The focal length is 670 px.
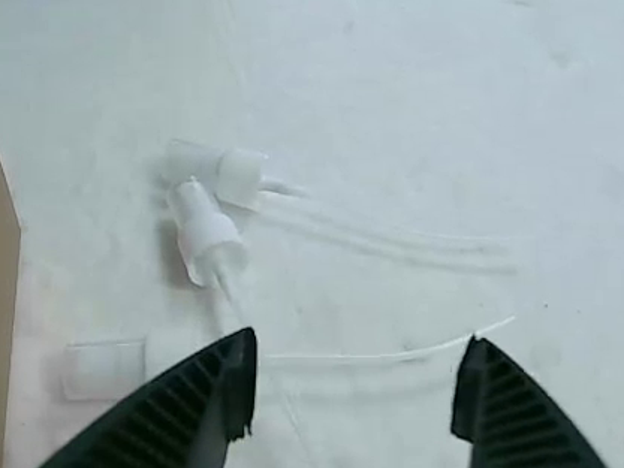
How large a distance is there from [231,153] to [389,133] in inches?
3.26

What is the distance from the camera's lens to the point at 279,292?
24.8 centimetres

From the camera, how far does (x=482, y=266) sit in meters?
0.268

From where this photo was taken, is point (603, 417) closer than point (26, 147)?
Yes

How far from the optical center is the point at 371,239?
0.270 m

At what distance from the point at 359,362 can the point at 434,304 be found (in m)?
0.040

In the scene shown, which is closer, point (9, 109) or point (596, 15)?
point (9, 109)

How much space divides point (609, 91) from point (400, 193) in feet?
0.476

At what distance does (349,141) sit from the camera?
1.007ft

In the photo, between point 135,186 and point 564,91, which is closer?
point 135,186

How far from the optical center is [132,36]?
34.1 centimetres

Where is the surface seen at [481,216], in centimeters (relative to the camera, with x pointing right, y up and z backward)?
(7.1, 0.8, -28.6)

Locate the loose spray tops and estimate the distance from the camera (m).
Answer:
(207, 235), 0.242 m

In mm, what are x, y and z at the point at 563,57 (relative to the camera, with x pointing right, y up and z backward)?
(135, 95, -371)

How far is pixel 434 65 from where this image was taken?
35.3 cm

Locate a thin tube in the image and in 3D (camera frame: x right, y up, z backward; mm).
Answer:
[382,353], at (25, -42, -236)

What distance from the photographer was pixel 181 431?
0.104m

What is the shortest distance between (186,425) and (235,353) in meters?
0.025

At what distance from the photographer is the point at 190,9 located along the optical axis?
36.2 cm
